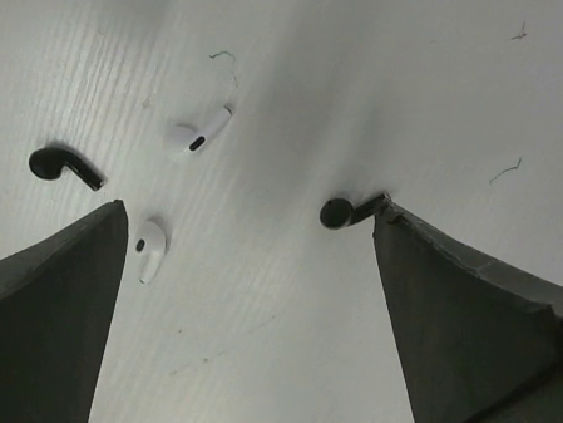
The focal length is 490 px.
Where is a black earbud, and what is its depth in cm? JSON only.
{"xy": [48, 161], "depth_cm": 21.4}
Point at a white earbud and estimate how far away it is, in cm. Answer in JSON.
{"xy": [151, 241], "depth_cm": 22.9}
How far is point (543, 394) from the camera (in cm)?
6.3
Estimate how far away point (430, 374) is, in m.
0.102
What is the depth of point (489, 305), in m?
0.077
